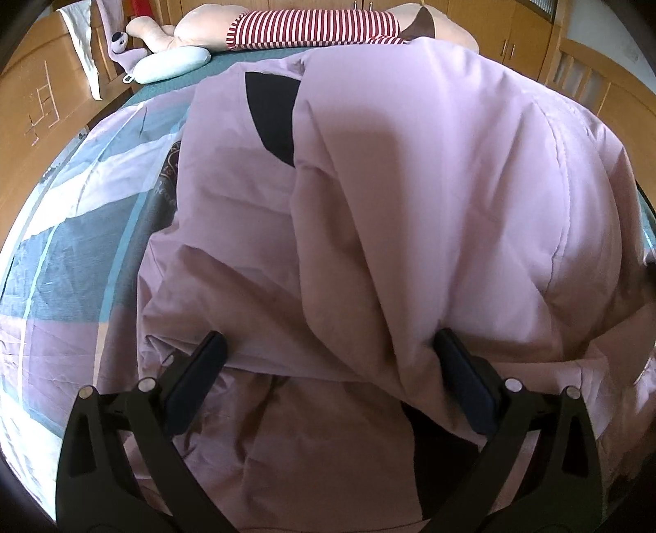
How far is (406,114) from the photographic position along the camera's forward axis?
3.75 inches

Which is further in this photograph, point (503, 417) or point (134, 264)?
point (134, 264)

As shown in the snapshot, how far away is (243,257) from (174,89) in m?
0.621

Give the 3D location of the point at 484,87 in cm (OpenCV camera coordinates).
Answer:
(8.9, -10.0, 9.7)

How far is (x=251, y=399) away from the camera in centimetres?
9.2

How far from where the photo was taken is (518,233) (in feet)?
0.294

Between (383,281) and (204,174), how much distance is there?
10.7 cm

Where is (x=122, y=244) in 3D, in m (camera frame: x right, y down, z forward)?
(-0.192, -0.016, 0.179)

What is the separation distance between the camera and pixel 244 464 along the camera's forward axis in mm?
73

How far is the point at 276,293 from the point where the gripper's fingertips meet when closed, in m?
0.040

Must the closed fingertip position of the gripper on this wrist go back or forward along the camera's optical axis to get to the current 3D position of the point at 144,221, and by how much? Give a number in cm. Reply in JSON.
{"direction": "forward", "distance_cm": 4.4}

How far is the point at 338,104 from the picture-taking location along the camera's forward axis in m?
0.098

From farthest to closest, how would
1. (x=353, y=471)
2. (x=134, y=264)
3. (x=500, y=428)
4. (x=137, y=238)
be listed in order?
(x=137, y=238) > (x=134, y=264) > (x=353, y=471) > (x=500, y=428)

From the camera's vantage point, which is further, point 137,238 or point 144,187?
point 144,187

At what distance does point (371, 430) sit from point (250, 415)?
0.170 feet

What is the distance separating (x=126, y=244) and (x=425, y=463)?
273mm

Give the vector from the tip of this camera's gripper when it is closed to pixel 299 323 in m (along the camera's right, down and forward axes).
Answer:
(-0.011, -0.010, -0.032)

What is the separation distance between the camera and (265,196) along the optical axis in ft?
0.372

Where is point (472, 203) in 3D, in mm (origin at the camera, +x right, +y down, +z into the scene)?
(63, -26, 96)

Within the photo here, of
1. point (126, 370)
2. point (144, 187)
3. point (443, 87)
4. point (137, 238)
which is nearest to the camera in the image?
point (443, 87)

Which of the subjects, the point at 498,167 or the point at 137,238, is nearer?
the point at 498,167

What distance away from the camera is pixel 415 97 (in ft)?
0.316

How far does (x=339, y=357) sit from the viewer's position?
0.088 m

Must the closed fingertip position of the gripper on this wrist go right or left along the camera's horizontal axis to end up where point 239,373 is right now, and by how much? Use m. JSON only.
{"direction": "left", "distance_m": 0.037}

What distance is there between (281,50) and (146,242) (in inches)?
28.98

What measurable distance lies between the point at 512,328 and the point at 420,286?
50 millimetres

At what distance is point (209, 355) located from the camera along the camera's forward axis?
82mm
